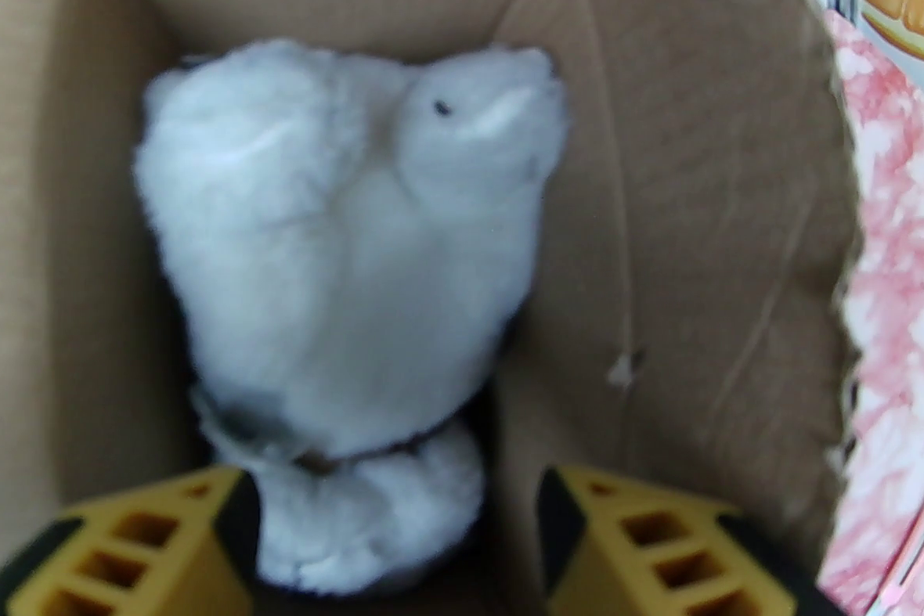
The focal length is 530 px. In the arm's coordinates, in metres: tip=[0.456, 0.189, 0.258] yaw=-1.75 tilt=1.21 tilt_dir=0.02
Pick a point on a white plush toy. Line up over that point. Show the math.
White plush toy: pixel (345, 240)
Spot straight below the gripper: (527, 532)
Error right in the image ~ -0.010 m
Error up in the image ~ 0.058 m
Image right, in the arm's axes = (cos(yaw), sin(yaw)) = (cos(-1.75), sin(-1.75)) = (-0.178, -0.984)
Image up, in the arm's axes = (-sin(yaw), cos(yaw)) = (0.984, -0.178)
Move = error right * image right + error up * image up = -0.010 * (-0.178, -0.984) + 0.058 * (0.984, -0.178) = (0.059, 0.000) m
New position = tip + move = (0.456, 0.189) + (0.059, 0.000) = (0.515, 0.189) m
Distance to move = sqrt(0.059**2 + 0.000**2) = 0.059 m
Lined up before moving (within 0.02 m)? 0.059 >= 0.02, so no
